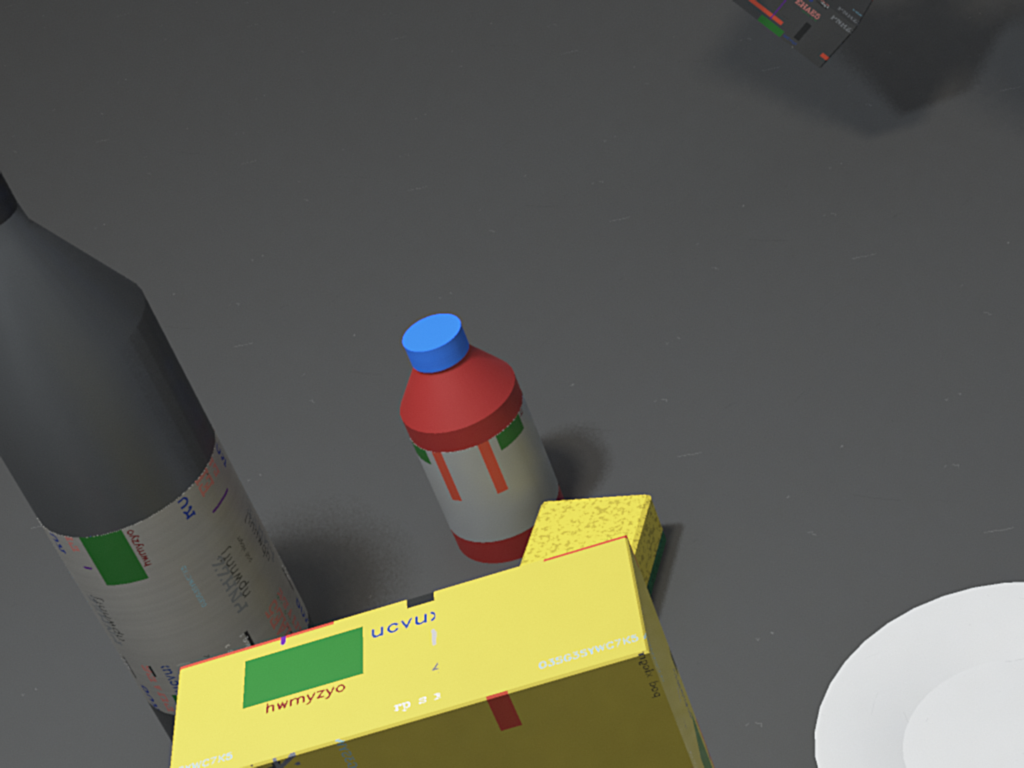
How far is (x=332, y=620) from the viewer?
1.013m

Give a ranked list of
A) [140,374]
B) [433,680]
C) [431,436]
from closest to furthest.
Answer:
1. [433,680]
2. [140,374]
3. [431,436]

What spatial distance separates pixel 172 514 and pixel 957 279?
460mm

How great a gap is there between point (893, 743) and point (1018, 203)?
0.406 metres

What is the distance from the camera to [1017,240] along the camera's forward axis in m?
1.087

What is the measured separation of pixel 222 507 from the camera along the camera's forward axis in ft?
2.906

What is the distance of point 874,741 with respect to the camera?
82.2 centimetres

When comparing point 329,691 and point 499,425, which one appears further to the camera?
point 499,425

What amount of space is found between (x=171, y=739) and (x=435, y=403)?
20.8 centimetres

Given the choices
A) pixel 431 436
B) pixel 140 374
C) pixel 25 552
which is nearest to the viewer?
pixel 140 374

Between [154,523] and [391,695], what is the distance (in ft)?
0.828

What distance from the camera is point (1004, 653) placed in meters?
0.844

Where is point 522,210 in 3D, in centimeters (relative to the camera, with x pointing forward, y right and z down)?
(128.5, 0.7, -11.3)

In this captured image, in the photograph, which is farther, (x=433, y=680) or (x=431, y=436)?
(x=431, y=436)

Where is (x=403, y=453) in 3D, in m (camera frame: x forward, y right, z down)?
(1.111, -0.061, 0.039)

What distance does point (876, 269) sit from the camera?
110.7 cm

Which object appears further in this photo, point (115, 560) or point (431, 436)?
point (431, 436)

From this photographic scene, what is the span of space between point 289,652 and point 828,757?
0.848 ft

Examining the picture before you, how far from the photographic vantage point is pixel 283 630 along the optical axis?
3.039 ft

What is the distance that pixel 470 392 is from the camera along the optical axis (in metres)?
0.957

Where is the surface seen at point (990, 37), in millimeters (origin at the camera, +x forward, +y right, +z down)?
(1272, 309, -224)

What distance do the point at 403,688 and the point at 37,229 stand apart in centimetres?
29.3

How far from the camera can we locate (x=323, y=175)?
1415mm
